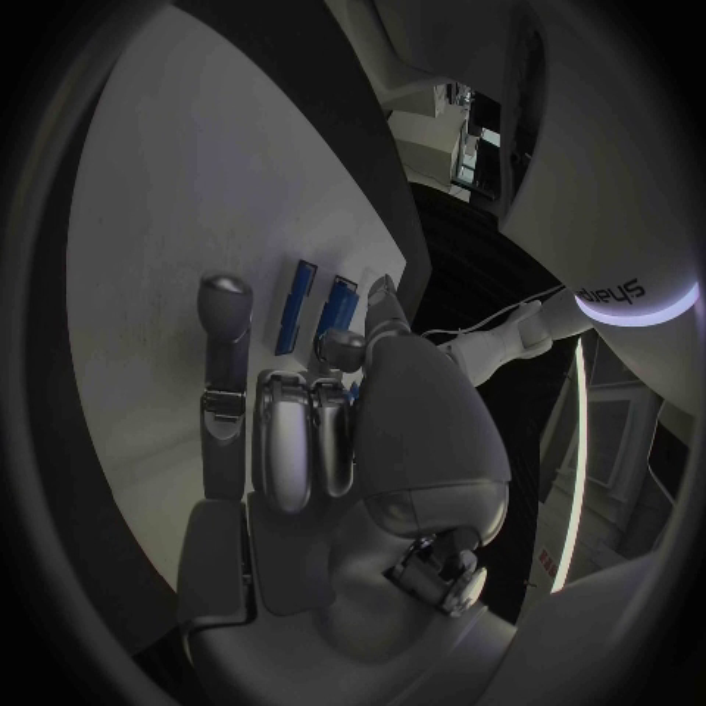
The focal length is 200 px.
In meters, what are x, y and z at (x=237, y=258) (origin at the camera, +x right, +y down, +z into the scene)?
(-0.057, -0.039, 0.089)

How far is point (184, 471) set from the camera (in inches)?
3.57

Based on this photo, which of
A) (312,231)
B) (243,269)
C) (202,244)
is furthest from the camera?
(312,231)

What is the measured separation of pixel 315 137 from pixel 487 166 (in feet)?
5.29

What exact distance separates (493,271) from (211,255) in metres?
1.47

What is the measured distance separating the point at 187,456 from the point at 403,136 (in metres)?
1.54

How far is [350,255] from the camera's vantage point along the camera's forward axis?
177 mm

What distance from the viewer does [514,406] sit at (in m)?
0.91

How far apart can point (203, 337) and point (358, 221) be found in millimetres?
146

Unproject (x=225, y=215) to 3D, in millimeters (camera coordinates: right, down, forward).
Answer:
(-57, -51, 74)

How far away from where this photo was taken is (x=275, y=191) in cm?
9.1

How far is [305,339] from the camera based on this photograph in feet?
0.49

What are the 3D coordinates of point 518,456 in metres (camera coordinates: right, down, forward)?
(1.000, 0.490, 0.842)

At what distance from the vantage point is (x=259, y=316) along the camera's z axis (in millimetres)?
118

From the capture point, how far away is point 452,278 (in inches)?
46.94

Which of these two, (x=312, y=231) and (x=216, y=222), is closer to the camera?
(x=216, y=222)

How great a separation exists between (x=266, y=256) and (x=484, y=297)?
1.43 metres

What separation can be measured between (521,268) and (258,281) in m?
1.52

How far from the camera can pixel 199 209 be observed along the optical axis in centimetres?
6.2

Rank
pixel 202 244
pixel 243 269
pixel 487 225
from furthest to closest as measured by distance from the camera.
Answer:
pixel 487 225 > pixel 243 269 > pixel 202 244

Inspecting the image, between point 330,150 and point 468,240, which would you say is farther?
point 468,240

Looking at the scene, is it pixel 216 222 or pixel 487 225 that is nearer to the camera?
pixel 216 222

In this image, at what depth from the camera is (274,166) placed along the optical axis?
8.3 centimetres
